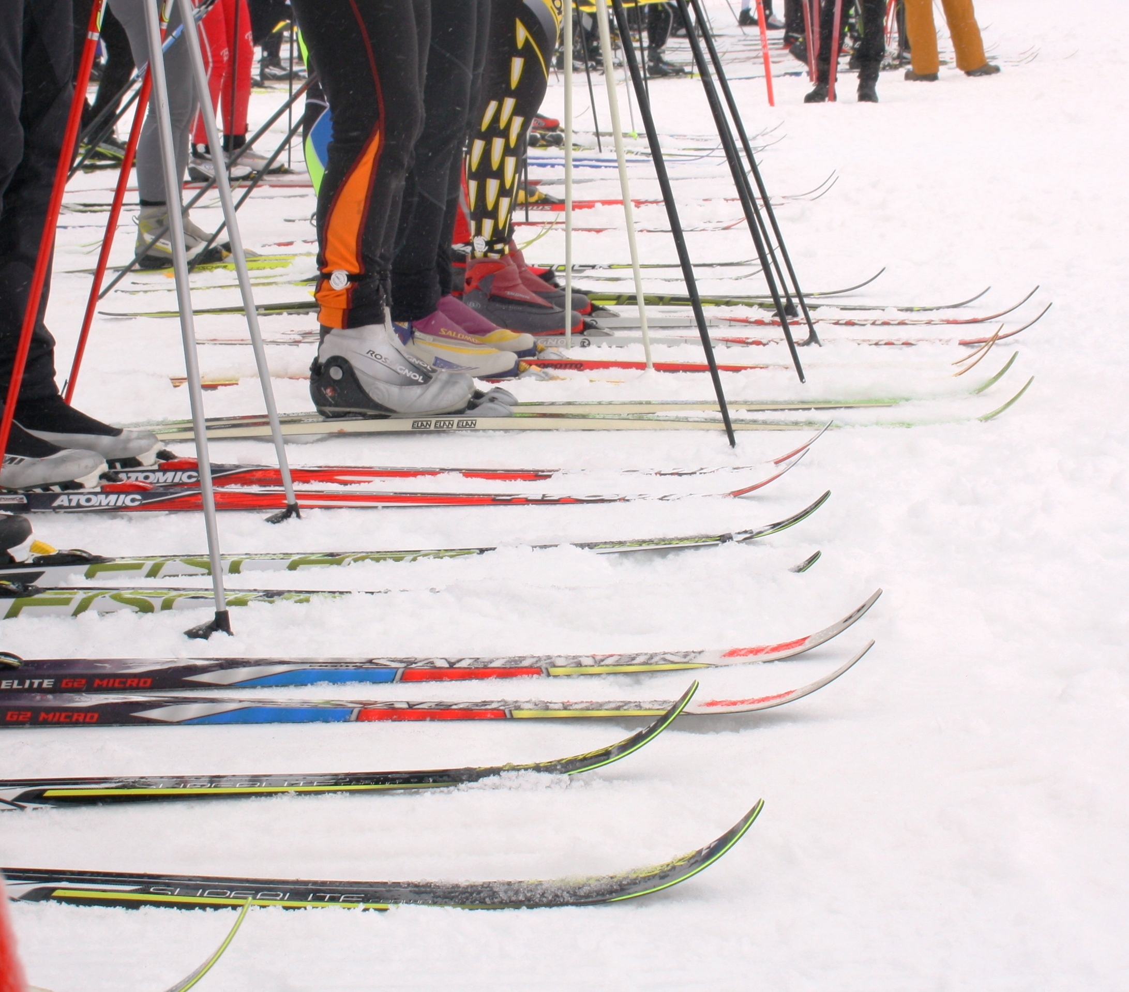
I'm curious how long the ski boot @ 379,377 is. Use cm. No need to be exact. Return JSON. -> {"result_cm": 30}
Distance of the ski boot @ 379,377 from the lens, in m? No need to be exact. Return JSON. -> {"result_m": 2.75}
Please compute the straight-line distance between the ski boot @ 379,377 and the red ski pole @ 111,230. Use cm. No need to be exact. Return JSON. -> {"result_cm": 54}
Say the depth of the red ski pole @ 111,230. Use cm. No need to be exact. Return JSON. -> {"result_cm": 252}
